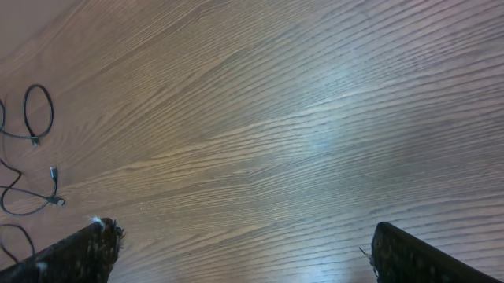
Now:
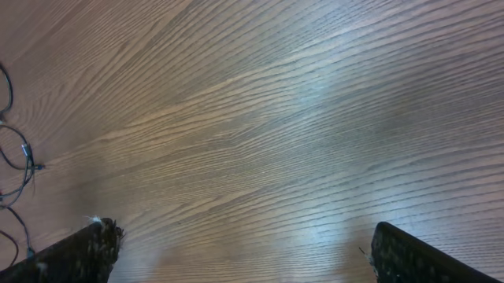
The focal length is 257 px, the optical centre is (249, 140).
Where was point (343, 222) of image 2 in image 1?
[347, 262]
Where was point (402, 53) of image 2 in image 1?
[399, 115]
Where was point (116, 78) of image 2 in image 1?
[150, 115]
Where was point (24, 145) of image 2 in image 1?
[52, 167]
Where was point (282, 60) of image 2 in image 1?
[298, 112]
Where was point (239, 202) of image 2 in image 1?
[249, 236]
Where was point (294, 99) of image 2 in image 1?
[306, 146]
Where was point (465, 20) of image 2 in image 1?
[449, 94]
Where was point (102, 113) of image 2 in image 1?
[132, 144]
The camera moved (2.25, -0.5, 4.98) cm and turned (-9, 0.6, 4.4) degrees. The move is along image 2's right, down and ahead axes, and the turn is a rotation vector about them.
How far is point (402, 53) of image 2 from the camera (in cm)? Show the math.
Same point in image 1: (399, 115)
Lens distortion: small
Corrected for the turn = (399, 115) rotated by (9, -0.6, -4.4) degrees = (396, 62)
Disparity in y = 62 - 53 = 9 px, too small to triangulate
Depth ≈ 27.3 cm
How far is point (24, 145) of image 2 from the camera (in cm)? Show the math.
Same point in image 1: (52, 167)
Lens distortion: small
Corrected for the turn = (52, 167) rotated by (9, -0.6, -4.4) degrees = (51, 142)
Disparity in x = 51 - 24 = 27 px
Pixels from centre = 51 - 249 = -198 px
Depth = (focal length * move right - pixels from centre * move ahead) / disparity = (257 * 2.25 - (-198) * 4.98) / 27 = (578.25 - (-986.04)) / 27 = 1564.29 / 27 = 57.9 cm
